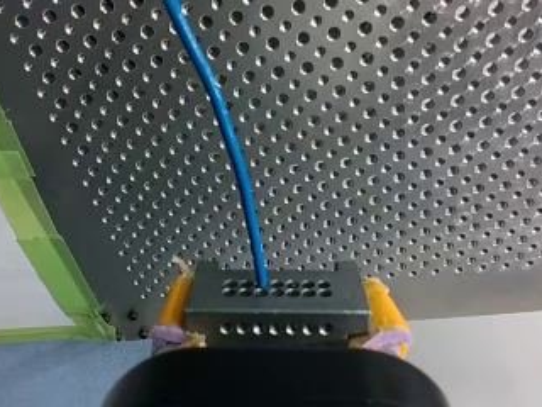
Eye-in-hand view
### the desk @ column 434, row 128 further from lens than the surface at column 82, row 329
Nope

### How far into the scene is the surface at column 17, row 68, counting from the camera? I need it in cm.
Approximately 36.0 cm.

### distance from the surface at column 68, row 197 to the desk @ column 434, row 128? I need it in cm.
About 29.9 cm.

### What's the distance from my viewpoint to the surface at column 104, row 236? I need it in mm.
That's 457 mm.

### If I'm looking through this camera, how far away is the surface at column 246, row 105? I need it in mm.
The camera is 370 mm from the surface at column 246, row 105.

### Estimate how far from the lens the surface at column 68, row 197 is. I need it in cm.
It's roughly 43.1 cm from the lens.

